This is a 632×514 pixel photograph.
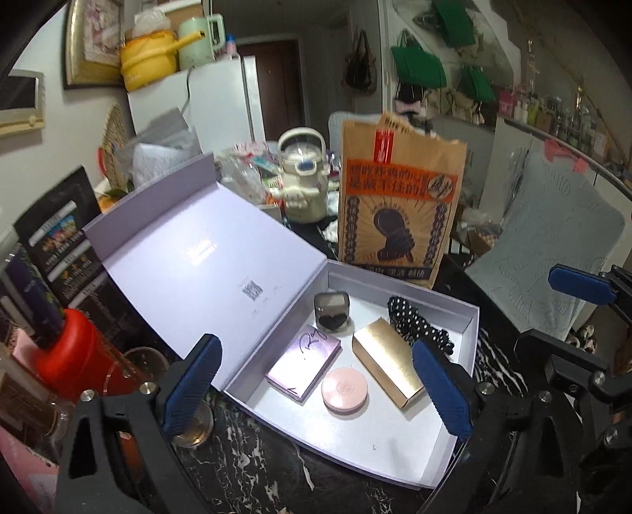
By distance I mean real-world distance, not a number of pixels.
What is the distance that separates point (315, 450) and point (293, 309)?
0.163 meters

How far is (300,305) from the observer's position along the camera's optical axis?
29.9cm

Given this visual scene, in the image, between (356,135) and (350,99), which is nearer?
(356,135)

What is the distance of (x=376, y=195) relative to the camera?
0.274 metres

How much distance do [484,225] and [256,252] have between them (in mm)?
1579

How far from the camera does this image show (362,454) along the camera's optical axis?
0.632 ft

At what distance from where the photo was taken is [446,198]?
0.257m

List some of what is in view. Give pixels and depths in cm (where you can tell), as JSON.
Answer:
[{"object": "chair", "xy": [553, 245]}, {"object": "black heart", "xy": [331, 312], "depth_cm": 29.3}, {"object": "pink round compact", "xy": [345, 390], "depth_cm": 23.1}, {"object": "polka-dot hair tie", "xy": [419, 328]}, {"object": "gold box", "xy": [389, 362], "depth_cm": 23.5}, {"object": "glass", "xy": [134, 368]}]

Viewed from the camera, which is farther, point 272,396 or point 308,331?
point 308,331

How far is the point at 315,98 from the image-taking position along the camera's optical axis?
2.779 m

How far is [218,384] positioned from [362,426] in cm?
15.7

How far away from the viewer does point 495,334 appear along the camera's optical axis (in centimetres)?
28.0

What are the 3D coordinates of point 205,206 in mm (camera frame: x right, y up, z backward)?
(-159, 90, -320)

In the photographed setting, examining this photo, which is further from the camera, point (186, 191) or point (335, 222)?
point (335, 222)

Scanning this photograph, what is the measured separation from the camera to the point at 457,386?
0.068m

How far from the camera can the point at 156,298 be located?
227mm

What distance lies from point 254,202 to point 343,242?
0.690 feet

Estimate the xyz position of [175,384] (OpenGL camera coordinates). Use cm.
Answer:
(-5.0, -4.2, -6.9)
